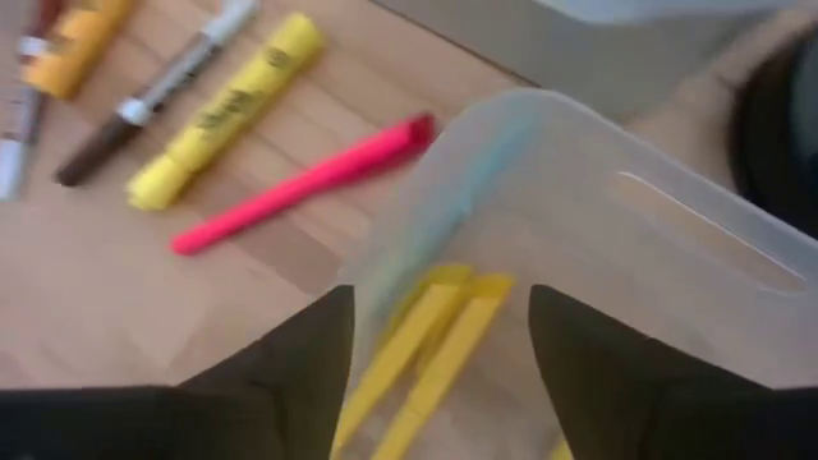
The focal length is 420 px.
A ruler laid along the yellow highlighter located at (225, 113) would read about 12 centimetres.
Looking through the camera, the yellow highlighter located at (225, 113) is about 20 centimetres away.
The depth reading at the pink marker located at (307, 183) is 19 centimetres.
